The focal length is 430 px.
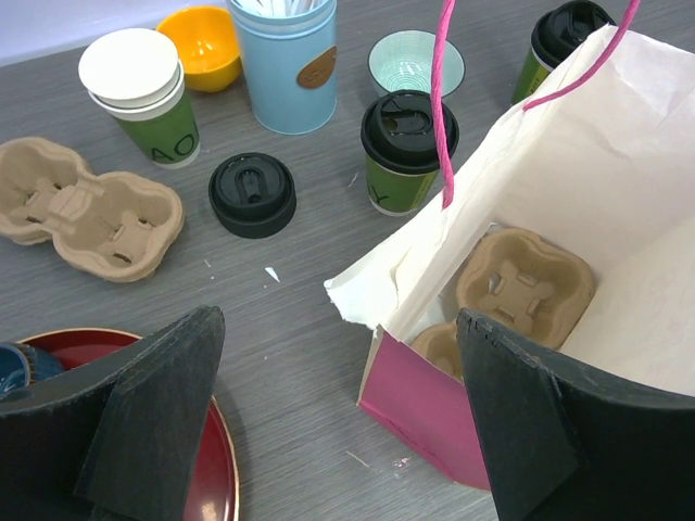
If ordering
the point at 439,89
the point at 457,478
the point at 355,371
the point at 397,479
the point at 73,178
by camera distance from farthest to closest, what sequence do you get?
the point at 73,178
the point at 355,371
the point at 397,479
the point at 457,478
the point at 439,89

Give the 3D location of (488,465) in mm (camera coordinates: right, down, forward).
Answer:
(39, 57, 118)

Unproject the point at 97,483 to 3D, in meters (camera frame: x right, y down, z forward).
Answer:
(-0.044, 0.038, 0.073)

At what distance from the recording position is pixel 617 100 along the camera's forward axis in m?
0.24

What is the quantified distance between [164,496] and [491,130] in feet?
0.59

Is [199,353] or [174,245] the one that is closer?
[199,353]

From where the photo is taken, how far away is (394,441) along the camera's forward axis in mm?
384

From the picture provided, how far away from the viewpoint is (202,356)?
127mm

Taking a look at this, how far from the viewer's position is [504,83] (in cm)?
55.6

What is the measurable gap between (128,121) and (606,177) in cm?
40.9

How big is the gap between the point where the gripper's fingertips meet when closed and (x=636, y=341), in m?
0.20

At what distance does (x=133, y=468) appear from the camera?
3.36 inches

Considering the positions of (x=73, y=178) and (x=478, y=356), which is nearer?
(x=478, y=356)

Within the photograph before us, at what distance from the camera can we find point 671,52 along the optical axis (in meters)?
0.21

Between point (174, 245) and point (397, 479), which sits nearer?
point (397, 479)

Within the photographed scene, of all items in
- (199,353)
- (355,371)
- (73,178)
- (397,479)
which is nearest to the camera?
(199,353)

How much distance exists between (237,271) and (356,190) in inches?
6.33

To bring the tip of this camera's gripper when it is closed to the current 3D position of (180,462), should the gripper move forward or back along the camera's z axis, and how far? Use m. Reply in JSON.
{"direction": "back", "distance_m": 0.039}

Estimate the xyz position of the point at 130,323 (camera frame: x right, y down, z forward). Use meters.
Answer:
(-0.216, 0.061, 0.420)

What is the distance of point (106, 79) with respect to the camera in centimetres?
37.9

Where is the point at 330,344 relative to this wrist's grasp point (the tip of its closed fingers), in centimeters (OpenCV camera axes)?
(-1.4, 6.2, 26.8)

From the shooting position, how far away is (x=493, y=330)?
0.12 m

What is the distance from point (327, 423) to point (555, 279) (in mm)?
250

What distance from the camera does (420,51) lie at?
1.701ft

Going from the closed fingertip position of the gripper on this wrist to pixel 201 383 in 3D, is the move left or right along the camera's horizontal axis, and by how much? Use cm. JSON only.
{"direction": "left", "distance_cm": 4.0}

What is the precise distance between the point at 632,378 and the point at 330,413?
9.76 inches
